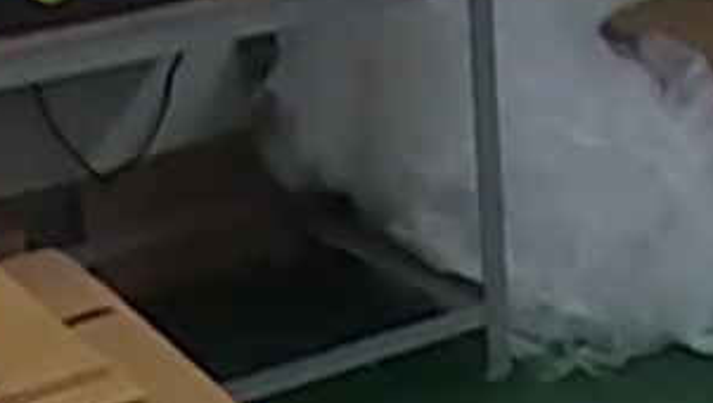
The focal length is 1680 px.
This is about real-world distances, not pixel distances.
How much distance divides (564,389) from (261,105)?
743 mm

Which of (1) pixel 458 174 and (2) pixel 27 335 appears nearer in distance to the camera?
(2) pixel 27 335

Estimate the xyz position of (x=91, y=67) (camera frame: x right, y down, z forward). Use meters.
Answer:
(-0.453, -0.229, 2.853)

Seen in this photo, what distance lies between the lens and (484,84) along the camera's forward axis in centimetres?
284.2

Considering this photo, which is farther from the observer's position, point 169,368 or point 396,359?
point 396,359

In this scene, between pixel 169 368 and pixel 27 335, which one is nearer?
pixel 27 335

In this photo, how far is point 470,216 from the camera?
9.283 ft

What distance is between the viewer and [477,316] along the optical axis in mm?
2704

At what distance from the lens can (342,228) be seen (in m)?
2.965

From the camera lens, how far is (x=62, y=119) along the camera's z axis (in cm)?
293.1

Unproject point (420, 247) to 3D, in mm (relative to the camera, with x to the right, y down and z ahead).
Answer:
(109, 79, 2890)

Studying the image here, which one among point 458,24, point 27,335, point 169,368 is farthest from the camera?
point 458,24

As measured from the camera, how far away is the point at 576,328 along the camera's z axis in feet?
8.819

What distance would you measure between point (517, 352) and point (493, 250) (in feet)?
0.643

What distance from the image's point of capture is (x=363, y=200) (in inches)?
114.54

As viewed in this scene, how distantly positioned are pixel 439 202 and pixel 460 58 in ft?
0.799

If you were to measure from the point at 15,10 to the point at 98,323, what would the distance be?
4.409ft

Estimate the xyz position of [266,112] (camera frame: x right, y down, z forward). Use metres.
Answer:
(-0.157, -0.155, 2.920)

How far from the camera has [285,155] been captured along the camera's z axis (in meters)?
2.942

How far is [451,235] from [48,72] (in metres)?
0.731

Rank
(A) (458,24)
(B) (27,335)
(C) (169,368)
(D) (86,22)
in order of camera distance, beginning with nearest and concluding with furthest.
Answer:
(B) (27,335), (C) (169,368), (D) (86,22), (A) (458,24)

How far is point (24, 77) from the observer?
9.060 feet

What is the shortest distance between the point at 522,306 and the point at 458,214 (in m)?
0.226
